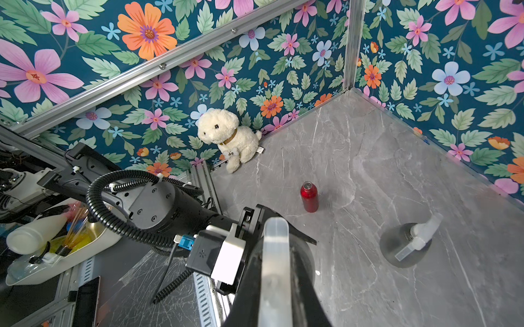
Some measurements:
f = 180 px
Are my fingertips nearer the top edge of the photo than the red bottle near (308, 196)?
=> No.
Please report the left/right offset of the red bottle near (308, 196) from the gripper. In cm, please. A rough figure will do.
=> Roughly 10 cm right for the red bottle near (308, 196).
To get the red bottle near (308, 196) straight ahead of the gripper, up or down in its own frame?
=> In gripper coordinates, the vertical direction toward the red bottle near (308, 196) is down.
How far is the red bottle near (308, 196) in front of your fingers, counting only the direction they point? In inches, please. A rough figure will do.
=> Roughly 13 in.
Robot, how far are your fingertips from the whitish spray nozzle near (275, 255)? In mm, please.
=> The whitish spray nozzle near (275, 255) is 23 mm away.
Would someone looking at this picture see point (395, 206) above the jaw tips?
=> Yes.
